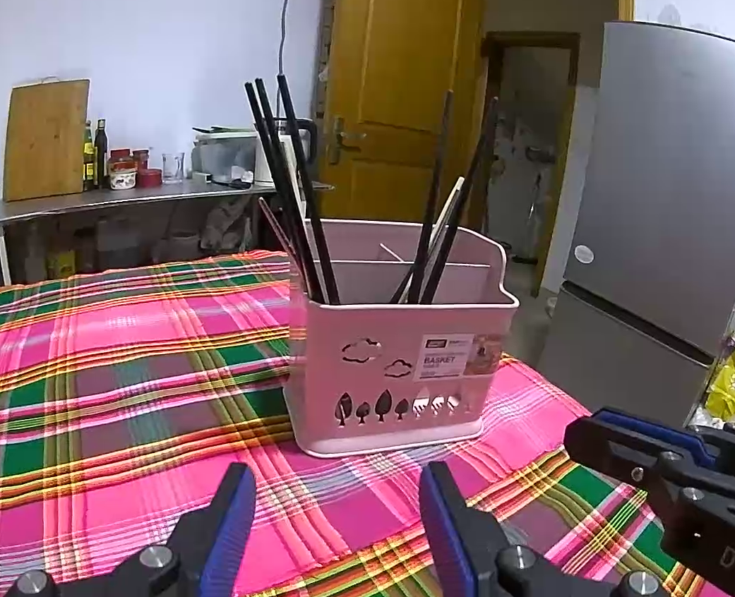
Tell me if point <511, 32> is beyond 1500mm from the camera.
yes
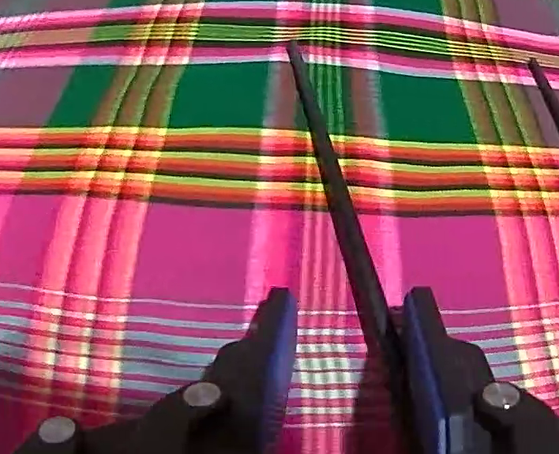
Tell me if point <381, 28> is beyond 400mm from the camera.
no
